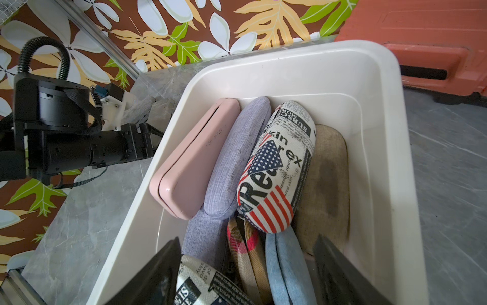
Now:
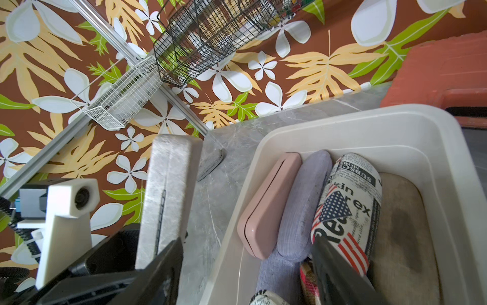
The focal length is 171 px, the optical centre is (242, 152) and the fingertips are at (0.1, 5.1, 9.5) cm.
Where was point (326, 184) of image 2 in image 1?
[261, 133]
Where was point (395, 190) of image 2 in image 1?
[326, 141]
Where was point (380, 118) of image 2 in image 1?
[325, 56]
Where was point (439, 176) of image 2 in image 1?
[367, 126]
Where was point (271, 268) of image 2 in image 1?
[198, 226]
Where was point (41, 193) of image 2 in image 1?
out of view
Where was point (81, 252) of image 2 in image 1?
out of view
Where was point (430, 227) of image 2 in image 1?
[350, 176]
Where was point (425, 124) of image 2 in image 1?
[367, 66]
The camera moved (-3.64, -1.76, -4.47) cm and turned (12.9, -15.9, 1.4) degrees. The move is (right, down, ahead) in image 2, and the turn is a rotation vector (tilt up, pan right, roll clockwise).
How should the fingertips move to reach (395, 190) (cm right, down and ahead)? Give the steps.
Same point in image 1: (326, 141)
Lens distortion: small, but non-square pixels can throw off triangulation
Depth ≈ 22.7 cm
Right of the camera ≈ 20.4 cm
Down from the camera ≈ 4.7 cm
Offset = (right, down, depth) − fingertips = (20.4, 4.7, 22.7) − (0.1, 5.1, 9.5) = (20.3, -0.4, 13.2) cm
Between the fingers? no
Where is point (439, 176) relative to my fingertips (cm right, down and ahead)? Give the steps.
Same point in image 1: (367, 126)
Lens distortion: small, but non-square pixels can throw off triangulation
Depth ≈ 16.5 cm
Right of the camera ≈ 19.2 cm
Down from the camera ≈ 2.2 cm
Offset = (right, down, depth) − fingertips = (19.2, 2.2, 16.5) − (0.1, 5.1, 9.5) = (19.1, -2.9, 7.0) cm
Between the fingers? no
